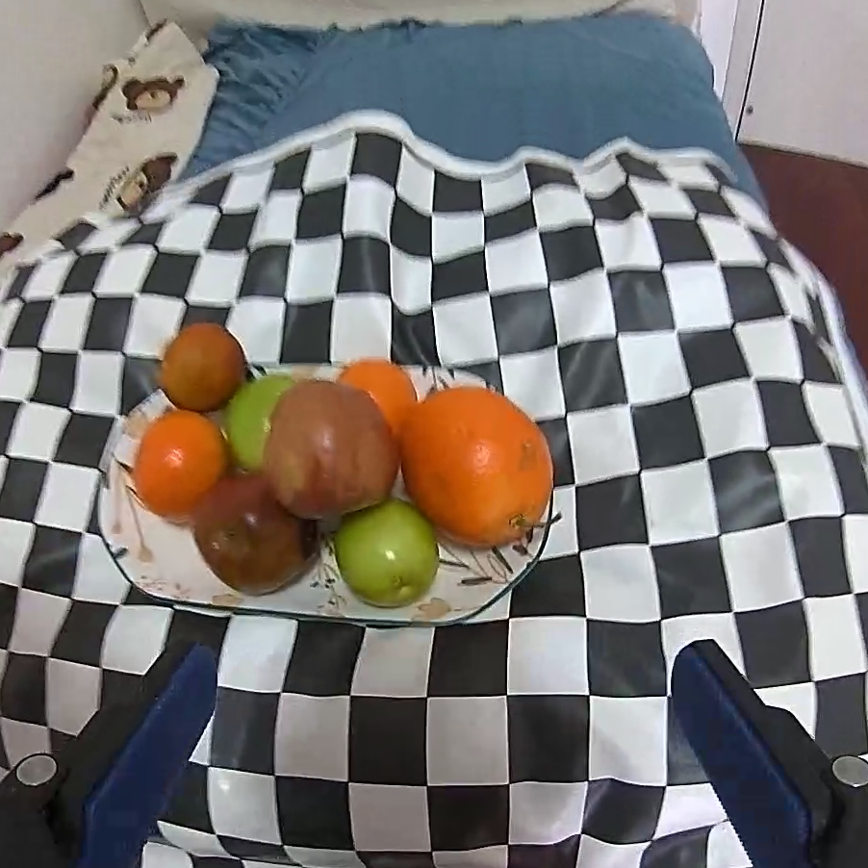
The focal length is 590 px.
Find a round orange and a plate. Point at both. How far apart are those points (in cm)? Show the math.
Round orange: pixel (474, 457), depth ≈ 28.8 cm
Plate: pixel (154, 553), depth ≈ 33.4 cm
Gap across the image ≈ 20.2 cm
Depth gap = 33.4 - 28.8 = 4.6 cm
Straight-line distance = √(gap across the image² + depth gap²) = √(20.2² + 4.6²) = 20.7 cm
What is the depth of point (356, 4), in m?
1.332
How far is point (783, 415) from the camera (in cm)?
30.8
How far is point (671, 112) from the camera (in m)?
1.019
